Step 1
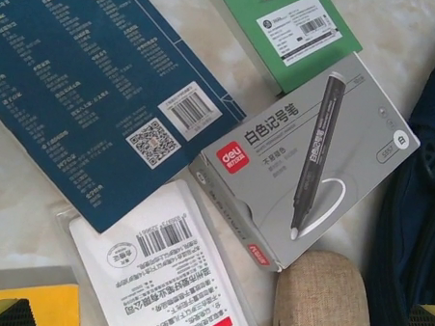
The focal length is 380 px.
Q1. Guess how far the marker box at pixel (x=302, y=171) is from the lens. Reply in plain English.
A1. The camera is 23.8 cm from the marker box at pixel (x=302, y=171).

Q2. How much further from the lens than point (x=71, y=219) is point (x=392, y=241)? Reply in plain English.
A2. Just about 3.7 cm.

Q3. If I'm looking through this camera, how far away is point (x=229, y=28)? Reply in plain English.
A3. Point (x=229, y=28) sits about 29.2 cm away.

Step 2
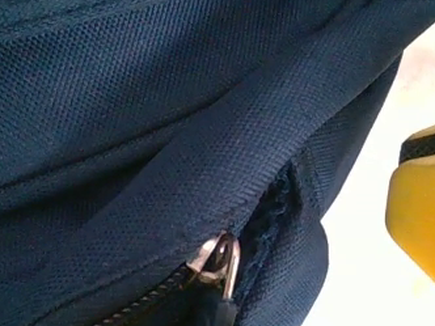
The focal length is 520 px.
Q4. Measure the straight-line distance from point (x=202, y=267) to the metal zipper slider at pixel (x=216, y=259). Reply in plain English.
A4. Best guess: 0.3 cm.

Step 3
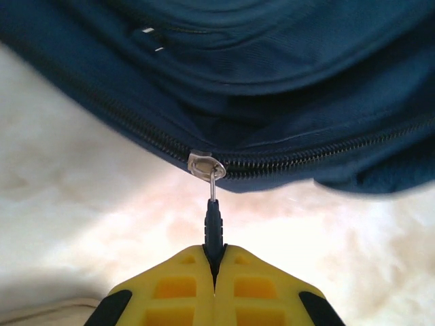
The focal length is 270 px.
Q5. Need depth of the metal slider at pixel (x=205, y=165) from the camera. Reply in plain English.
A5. Maybe 10.5 cm.

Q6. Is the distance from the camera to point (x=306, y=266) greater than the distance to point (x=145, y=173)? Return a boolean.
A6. True

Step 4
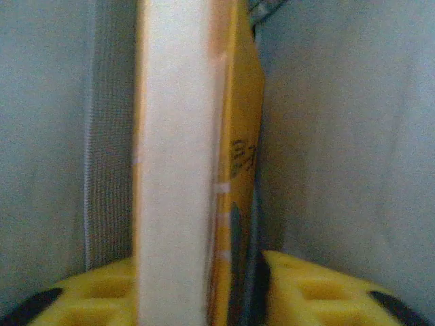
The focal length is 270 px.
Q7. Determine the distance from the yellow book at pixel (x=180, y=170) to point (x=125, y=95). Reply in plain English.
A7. Best guess: 4.0 cm.

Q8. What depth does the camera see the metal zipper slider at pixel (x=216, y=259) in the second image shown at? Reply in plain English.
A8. Estimated at 9.0 cm.

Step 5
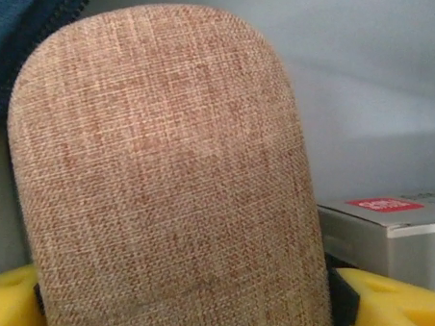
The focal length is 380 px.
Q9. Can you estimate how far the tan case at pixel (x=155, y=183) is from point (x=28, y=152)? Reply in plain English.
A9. Roughly 2.5 cm.

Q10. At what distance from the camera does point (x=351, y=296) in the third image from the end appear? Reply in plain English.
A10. Roughly 18.7 cm from the viewpoint.

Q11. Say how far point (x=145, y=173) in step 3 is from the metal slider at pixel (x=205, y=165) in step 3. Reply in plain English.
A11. They're about 6.3 cm apart.

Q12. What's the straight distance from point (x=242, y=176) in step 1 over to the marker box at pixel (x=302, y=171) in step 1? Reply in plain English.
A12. Close to 4.0 cm.

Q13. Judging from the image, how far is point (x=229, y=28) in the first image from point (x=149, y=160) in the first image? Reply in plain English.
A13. It's about 12.6 cm.

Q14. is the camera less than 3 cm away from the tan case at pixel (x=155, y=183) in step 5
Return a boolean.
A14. False

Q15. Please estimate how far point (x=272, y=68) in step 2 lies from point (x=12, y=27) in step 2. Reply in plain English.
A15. Straight line: 5.2 cm.

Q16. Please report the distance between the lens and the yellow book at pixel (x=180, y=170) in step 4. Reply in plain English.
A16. Approximately 5.6 cm.

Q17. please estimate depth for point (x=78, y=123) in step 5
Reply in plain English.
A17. I'd estimate 7.1 cm.

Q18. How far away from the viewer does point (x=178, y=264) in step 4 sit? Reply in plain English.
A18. Around 5.5 cm.

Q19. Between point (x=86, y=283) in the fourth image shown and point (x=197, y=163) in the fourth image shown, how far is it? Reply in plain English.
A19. Close to 4.2 cm.

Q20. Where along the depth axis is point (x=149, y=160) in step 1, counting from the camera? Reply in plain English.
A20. About 23.5 cm.

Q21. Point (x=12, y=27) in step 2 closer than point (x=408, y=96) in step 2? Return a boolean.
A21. True

